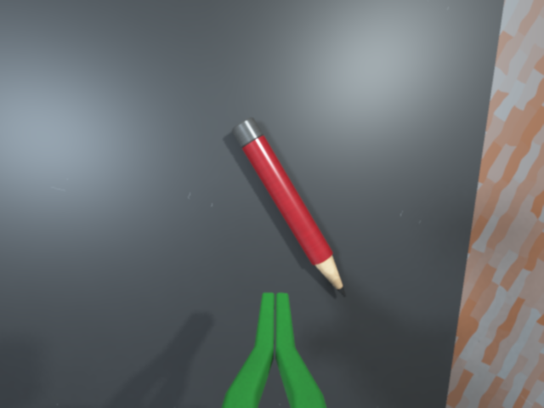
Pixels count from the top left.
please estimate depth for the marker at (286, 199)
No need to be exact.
I'd say 20 cm.
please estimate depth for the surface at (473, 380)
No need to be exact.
I'd say 25 cm.
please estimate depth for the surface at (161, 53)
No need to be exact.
I'd say 20 cm.
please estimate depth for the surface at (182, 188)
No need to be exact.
I'd say 21 cm.
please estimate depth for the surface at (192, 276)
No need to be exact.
I'd say 21 cm.
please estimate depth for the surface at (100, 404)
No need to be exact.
I'd say 21 cm.
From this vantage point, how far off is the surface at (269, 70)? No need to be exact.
Roughly 21 cm from the viewpoint.
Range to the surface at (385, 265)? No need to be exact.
About 23 cm from the camera.
